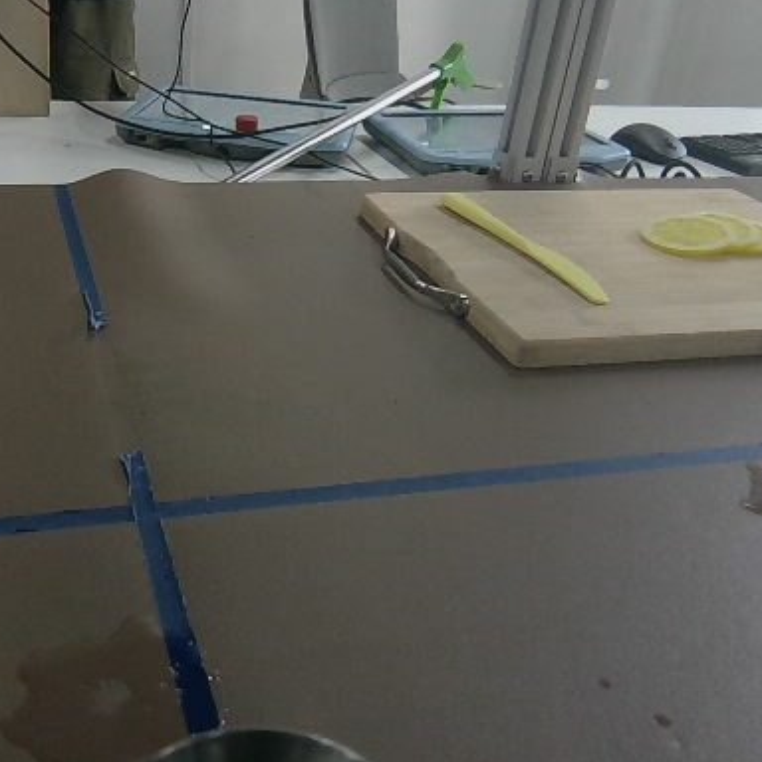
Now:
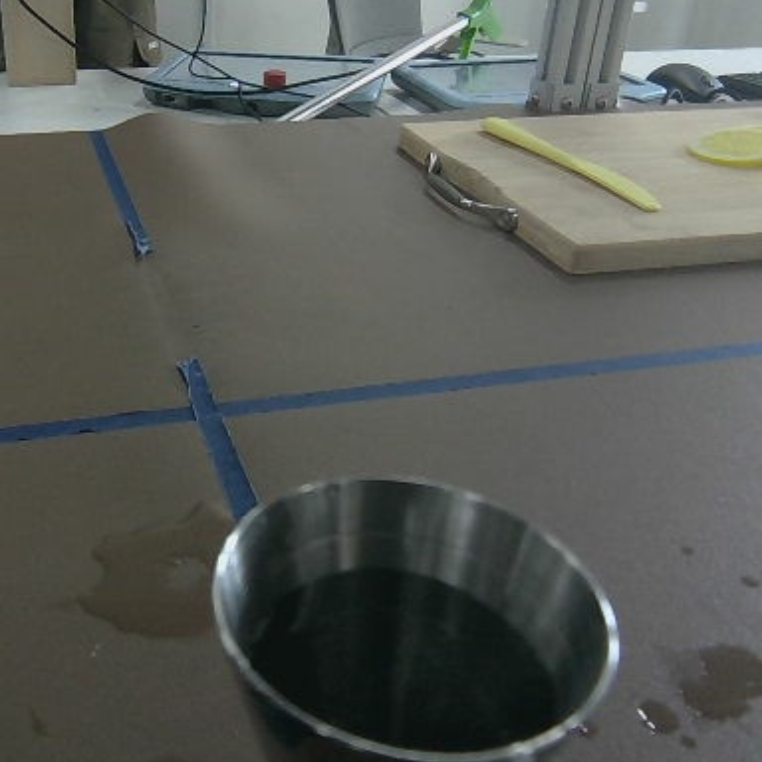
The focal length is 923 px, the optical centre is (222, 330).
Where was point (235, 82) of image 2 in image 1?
[207, 125]
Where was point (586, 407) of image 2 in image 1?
[520, 519]
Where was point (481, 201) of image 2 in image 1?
[435, 284]
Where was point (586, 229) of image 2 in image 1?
[534, 322]
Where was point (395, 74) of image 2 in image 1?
[367, 123]
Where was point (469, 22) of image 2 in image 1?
[441, 74]
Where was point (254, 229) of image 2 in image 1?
[210, 304]
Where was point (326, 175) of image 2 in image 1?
[286, 245]
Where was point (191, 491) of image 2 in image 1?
[122, 602]
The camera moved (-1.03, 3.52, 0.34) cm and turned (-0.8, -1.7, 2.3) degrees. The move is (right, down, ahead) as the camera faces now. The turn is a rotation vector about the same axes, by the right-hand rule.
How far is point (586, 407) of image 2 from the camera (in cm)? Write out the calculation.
In image 1: (520, 519)
Lens distortion: small
Without the rotation = (520, 519) rotated by (0.8, 1.7, -2.3) degrees = (557, 495)
Shift in y = 495 - 407 = 88 px
Pixels from centre = 495 - 330 = 165 px
Depth = (focal length · move down - pixels from centre · move ahead) / shift = (923 · 3.52 - 165 · 0.34) / 88 = (3248.96 - 56.1) / 88 = 3192.86 / 88 = 36.3 cm
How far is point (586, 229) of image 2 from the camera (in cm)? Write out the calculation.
In image 1: (534, 322)
Lens distortion: small
Without the rotation = (534, 322) rotated by (0.8, 1.7, -2.3) degrees = (564, 296)
Shift in y = 296 - 229 = 67 px
Pixels from centre = 296 - 330 = -34 px
Depth = (focal length · move down - pixels from centre · move ahead) / shift = (923 · 3.52 - (-34) · 0.34) / 67 = (3248.96 - (-11.56)) / 67 = 3260.52 / 67 = 48.7 cm
